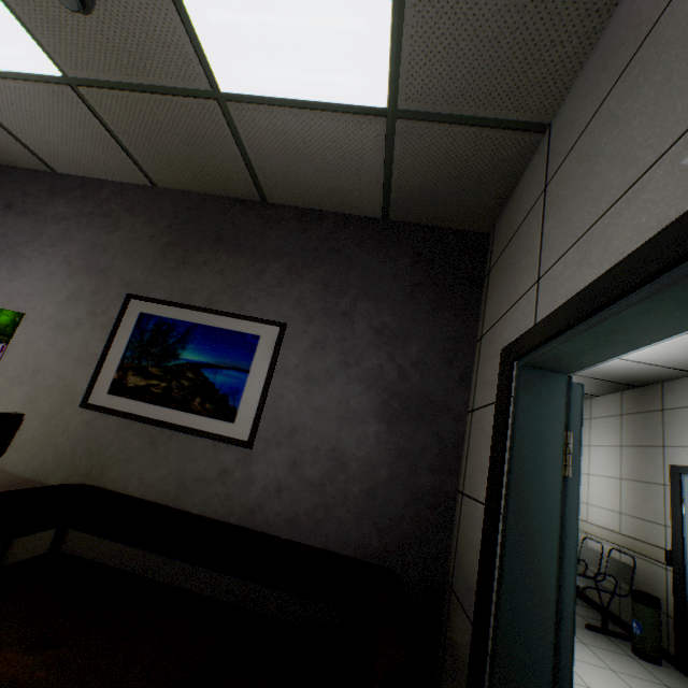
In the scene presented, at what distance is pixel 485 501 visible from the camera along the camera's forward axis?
61.6 inches

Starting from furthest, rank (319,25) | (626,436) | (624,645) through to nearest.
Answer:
(626,436) > (624,645) > (319,25)

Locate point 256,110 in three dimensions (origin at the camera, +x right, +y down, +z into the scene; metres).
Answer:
(-0.51, -1.37, 2.02)

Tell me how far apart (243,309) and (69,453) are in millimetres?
1538

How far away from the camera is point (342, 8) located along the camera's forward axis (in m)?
1.45

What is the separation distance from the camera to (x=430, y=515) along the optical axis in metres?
2.09

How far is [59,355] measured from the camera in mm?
2588

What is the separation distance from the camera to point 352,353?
2.42 meters

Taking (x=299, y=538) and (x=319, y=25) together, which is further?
(x=299, y=538)

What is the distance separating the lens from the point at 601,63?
1.29 meters

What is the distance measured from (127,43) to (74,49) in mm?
375

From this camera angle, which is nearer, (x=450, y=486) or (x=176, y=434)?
(x=450, y=486)

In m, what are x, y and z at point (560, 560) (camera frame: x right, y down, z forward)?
(0.84, 0.84, 1.33)

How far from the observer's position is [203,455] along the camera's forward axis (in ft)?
7.54

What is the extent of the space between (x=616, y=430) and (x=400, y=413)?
522cm

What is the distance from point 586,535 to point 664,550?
1695 mm

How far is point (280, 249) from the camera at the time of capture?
8.86ft

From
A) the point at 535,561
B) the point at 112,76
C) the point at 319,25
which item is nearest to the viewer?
the point at 535,561

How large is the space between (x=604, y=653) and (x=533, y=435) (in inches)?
172

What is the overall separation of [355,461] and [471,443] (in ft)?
2.37

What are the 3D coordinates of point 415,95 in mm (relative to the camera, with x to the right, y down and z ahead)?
(359, -1250, 1729)

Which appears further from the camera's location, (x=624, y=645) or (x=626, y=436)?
(x=626, y=436)

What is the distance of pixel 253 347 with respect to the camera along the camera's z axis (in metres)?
2.48
